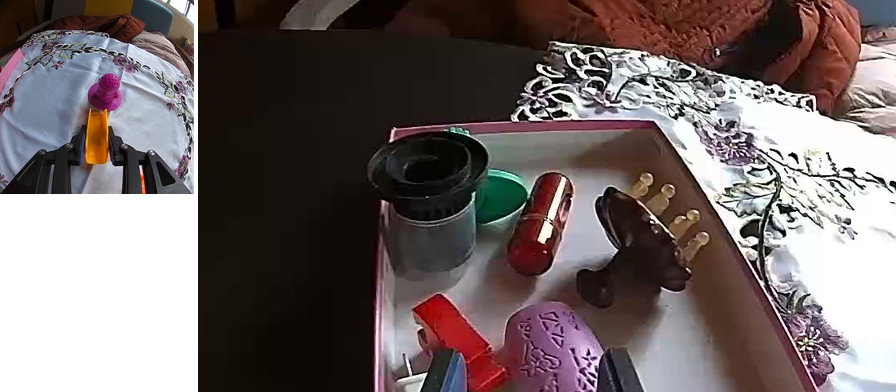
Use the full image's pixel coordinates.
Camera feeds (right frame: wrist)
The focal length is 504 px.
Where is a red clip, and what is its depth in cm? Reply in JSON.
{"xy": [461, 333], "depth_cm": 20.8}
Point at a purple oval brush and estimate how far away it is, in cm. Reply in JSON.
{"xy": [554, 377], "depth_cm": 19.9}
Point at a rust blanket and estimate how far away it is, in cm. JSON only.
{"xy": [624, 11], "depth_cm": 71.0}
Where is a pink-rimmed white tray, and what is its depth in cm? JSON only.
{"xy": [706, 353], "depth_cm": 24.4}
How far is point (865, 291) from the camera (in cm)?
29.5
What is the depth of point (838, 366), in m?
0.242
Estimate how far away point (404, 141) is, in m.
0.249
